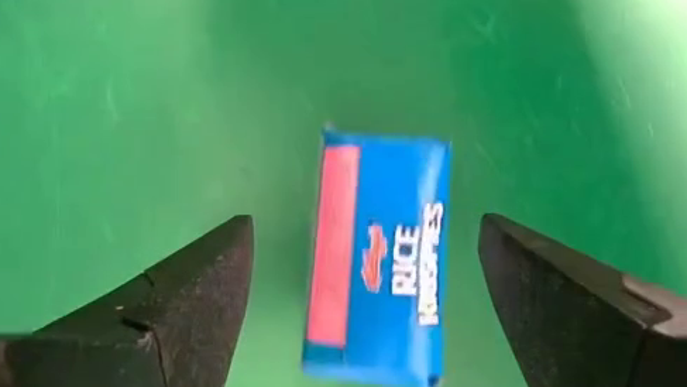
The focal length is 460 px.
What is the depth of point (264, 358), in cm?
24.1
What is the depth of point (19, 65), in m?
0.260
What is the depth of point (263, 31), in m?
0.270
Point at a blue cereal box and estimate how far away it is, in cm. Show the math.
Location: (373, 342)
Edges: (370, 383), (395, 137)
Size in the image = √((395 - 370)² + (383 - 137)²) = 247 px
True size ≈ 6.6 cm
Distance from the camera = focal length × true size / size in the image = 460 × 6.6 / 247 = 12.3 cm
